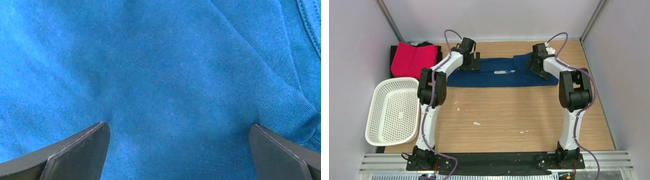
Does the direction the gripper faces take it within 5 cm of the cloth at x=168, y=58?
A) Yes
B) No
A
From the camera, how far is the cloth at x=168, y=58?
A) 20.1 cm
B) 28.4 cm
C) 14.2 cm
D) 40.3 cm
C
